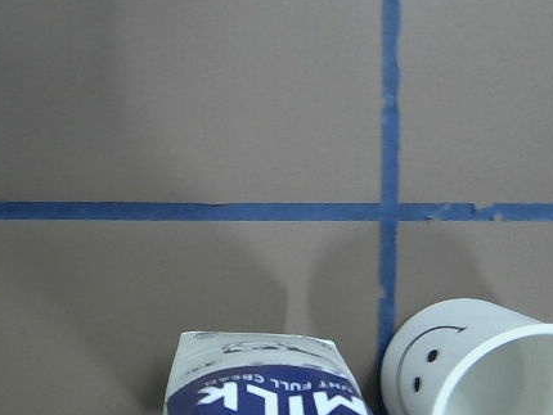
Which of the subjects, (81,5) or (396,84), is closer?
(81,5)

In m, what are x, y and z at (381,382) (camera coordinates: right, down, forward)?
(0.058, 0.097, 0.334)

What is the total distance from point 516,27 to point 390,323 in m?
0.18

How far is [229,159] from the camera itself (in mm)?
323

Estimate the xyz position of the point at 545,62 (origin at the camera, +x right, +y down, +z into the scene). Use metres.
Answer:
(0.147, -0.079, 0.342)

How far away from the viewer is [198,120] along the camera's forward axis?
1.050 feet

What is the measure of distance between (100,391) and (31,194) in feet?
0.37

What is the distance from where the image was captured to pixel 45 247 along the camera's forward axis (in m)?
0.31

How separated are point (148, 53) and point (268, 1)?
0.07m

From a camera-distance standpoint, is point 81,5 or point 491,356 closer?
point 81,5

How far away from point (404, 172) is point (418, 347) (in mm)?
95

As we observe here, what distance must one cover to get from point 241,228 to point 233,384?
12.3 centimetres

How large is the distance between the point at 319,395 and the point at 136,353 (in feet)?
0.46

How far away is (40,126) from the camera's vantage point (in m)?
0.31

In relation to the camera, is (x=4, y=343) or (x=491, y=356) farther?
(x=491, y=356)

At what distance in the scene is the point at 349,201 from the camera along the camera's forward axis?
0.33 meters

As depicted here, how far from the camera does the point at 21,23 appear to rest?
0.31 meters

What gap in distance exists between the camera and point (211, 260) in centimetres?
32.3

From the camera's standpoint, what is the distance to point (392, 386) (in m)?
0.31

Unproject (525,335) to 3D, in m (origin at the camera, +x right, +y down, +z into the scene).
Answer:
(0.104, 0.054, 0.259)

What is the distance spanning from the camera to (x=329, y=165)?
329 millimetres
